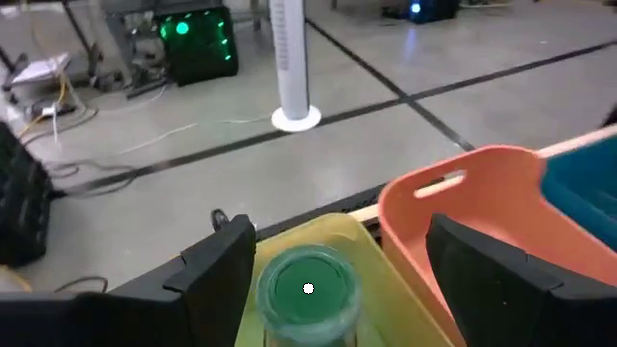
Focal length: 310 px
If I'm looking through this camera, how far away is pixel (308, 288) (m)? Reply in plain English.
The distance from the camera to pixel (308, 288) is 0.132 meters.
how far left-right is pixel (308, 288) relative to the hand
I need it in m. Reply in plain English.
The horizontal offset in the image from the tool tip to pixel (308, 288) is 0.011 meters left.
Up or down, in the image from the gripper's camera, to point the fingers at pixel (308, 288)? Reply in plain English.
For the jaws to point directly at pixel (308, 288), the camera frame direction is down.
